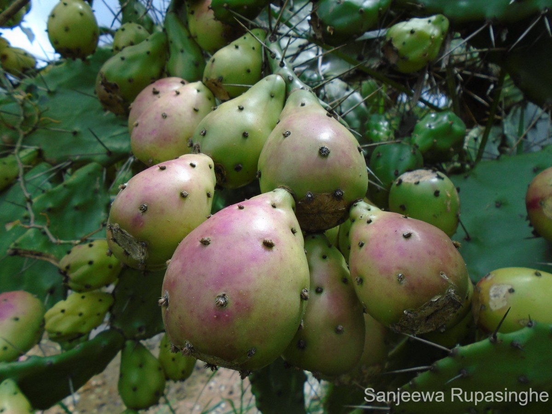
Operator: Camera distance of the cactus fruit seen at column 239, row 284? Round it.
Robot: That's 21 centimeters.
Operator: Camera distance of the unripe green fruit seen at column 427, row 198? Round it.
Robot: That's 31 centimeters.
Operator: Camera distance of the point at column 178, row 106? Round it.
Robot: That's 30 centimeters.
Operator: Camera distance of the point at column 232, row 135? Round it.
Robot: That's 26 centimeters.
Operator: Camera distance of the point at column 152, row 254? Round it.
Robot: That's 24 centimeters.
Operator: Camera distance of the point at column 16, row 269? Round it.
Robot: That's 40 centimeters.
